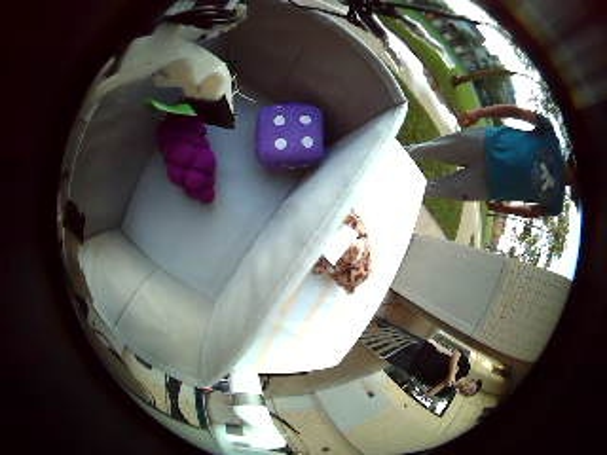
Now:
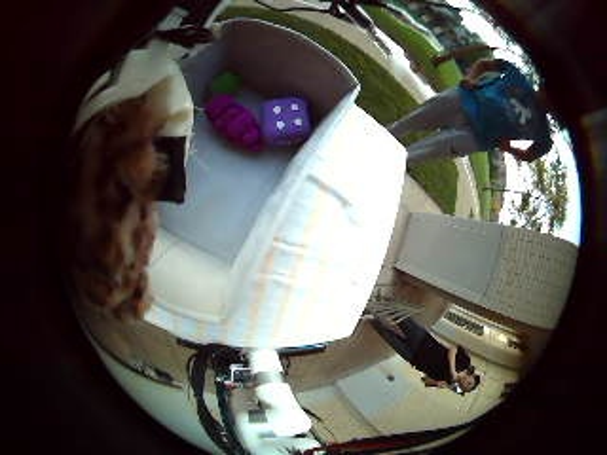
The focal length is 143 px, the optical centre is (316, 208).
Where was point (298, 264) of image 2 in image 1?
[292, 305]
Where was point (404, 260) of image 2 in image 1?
[402, 283]
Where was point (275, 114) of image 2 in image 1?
[276, 127]
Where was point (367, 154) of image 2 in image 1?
[385, 183]
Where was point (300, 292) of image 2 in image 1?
[289, 331]
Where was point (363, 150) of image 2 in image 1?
[382, 178]
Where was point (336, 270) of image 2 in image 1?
[332, 311]
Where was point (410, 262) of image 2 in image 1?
[407, 286]
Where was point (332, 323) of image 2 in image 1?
[320, 355]
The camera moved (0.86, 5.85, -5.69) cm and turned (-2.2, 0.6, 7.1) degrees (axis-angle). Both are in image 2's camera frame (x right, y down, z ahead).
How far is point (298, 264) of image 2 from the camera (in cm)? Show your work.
Match in image 1: (292, 305)
Lens distortion: too large to triangulate
Estimated depth: about 30.0 cm
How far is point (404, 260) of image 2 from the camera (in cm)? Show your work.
Match in image 1: (402, 283)
Lens distortion: too large to triangulate
Estimated depth: about 156.0 cm
